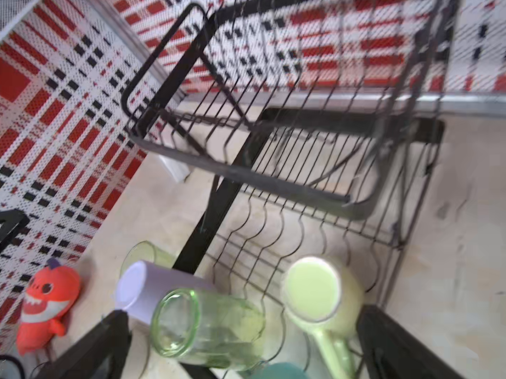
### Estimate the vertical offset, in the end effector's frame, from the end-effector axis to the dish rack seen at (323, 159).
down by 5.3 cm

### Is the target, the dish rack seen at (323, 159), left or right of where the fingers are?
right

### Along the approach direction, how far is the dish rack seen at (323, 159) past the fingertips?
around 33.8 cm

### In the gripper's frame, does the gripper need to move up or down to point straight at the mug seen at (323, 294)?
down

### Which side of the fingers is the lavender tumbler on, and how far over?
left by 11.7 cm

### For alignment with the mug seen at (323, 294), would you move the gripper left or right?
right

